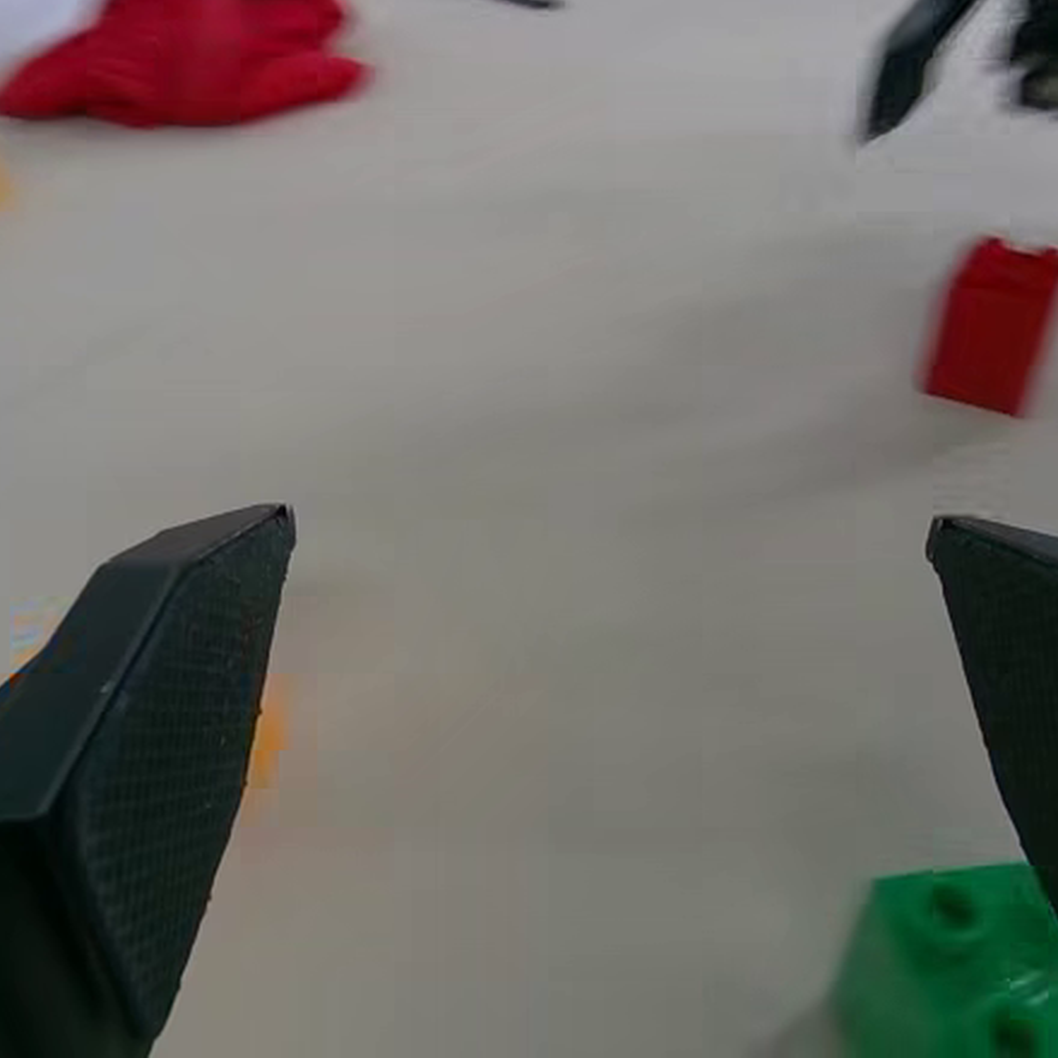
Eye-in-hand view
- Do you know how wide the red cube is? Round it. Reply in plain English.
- Just about 3 cm.
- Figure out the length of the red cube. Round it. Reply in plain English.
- About 5 cm, I think.
